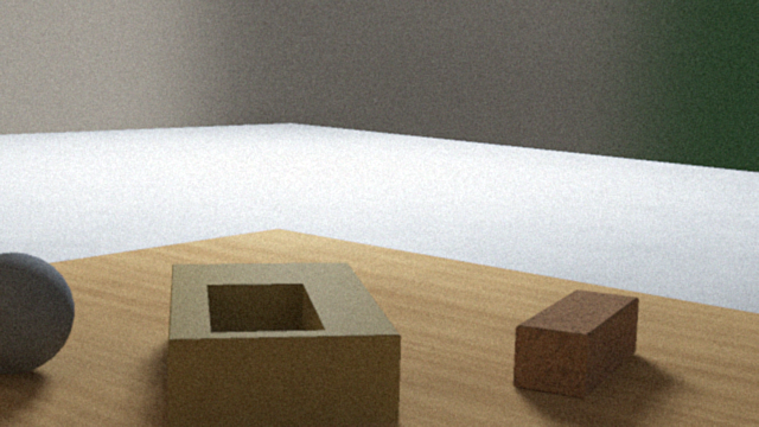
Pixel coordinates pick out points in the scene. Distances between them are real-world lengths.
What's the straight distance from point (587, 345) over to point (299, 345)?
4 in.

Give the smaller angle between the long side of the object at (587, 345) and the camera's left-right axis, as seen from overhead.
63 deg.

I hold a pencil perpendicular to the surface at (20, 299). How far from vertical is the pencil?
64 deg.

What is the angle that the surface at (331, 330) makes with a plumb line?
89 deg.

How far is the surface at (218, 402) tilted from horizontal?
90 deg.

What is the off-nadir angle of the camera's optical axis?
81 deg.

